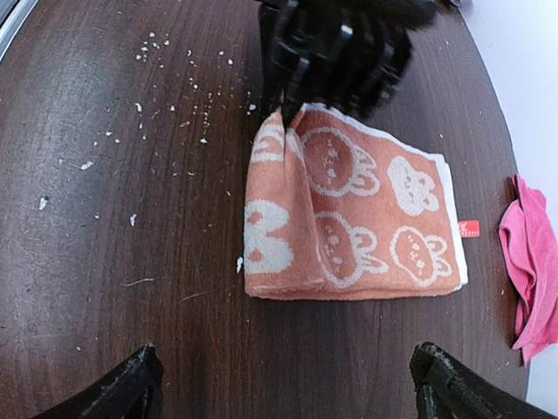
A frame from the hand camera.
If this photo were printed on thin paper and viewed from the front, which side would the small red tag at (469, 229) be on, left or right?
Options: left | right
right
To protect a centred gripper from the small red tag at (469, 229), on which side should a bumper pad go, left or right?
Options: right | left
right
